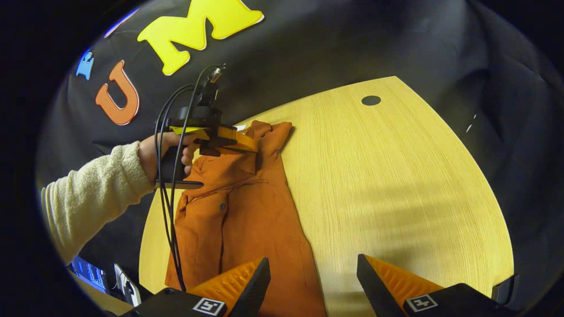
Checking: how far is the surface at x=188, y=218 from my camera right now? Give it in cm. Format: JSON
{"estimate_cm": 47.7}

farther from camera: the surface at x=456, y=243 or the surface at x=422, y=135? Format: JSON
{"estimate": "surface at x=422, y=135"}

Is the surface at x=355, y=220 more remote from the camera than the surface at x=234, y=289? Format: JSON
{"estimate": true}

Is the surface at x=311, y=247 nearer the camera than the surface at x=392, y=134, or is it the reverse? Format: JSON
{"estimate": "surface at x=311, y=247"}

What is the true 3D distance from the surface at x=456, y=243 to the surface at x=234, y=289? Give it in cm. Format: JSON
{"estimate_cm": 28.9}

